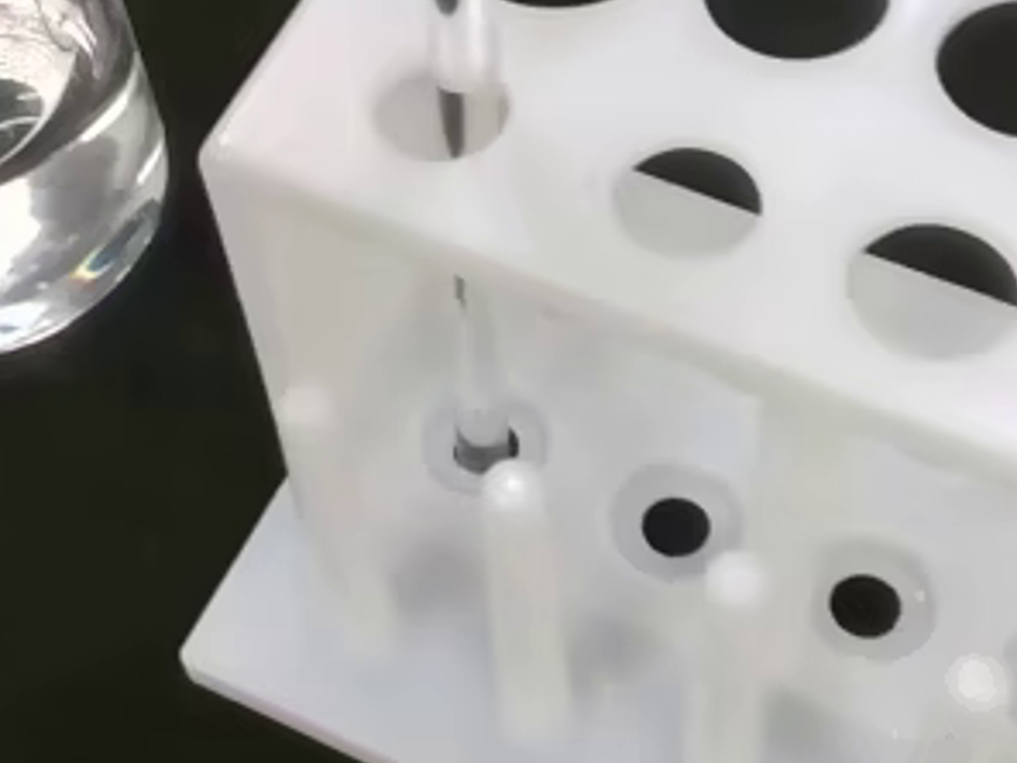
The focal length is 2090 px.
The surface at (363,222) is 8.6 cm above the tabletop.
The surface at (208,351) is 0.0 cm above the tabletop.
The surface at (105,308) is 0.0 cm above the tabletop.
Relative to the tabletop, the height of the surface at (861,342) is 8.9 cm.
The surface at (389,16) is 8.9 cm above the tabletop.
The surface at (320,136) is 8.8 cm above the tabletop.
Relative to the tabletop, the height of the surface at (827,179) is 8.9 cm.
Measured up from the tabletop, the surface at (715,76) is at 8.9 cm.
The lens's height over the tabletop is 28.0 cm.
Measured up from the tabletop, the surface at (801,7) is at 6.8 cm.
